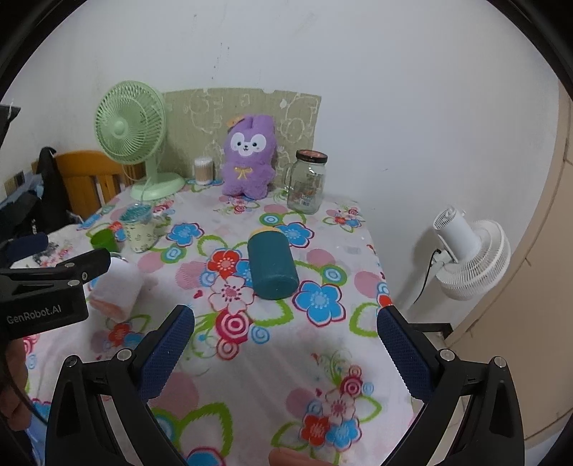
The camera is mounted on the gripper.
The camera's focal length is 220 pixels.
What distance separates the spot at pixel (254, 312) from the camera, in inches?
Roughly 11.4in

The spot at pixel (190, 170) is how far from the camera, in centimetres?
Roughly 63.6cm

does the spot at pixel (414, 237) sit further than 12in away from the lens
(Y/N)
Y

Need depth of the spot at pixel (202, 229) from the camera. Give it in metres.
Roughly 0.429m

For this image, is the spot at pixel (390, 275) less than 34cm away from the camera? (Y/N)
N

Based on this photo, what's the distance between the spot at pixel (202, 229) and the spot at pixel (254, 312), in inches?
Roughly 8.9in

